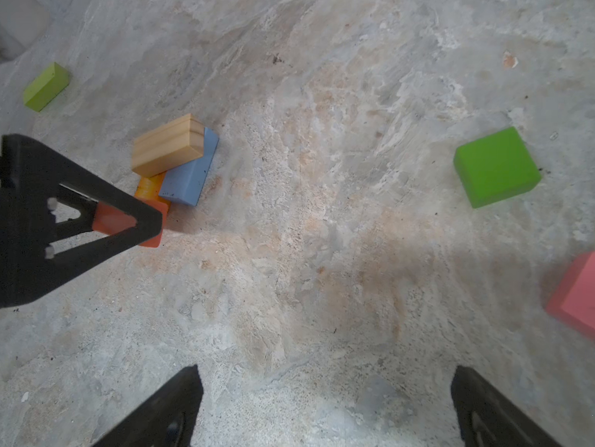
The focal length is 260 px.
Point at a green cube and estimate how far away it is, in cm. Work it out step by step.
Position in the image: (496, 170)
Edge pixels: (484, 137), (508, 197)
Size in the image = sqrt((508 - 484)^2 + (197 - 137)^2) = 65 px
Real size ≈ 3.3 cm
Depth = focal length * real size / size in the image = 260 * 3.3 / 65 = 13.2 cm
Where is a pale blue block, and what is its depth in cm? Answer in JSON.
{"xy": [183, 182], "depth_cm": 20.5}
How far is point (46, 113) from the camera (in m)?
0.345
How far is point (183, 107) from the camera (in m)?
0.253
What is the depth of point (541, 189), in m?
0.137
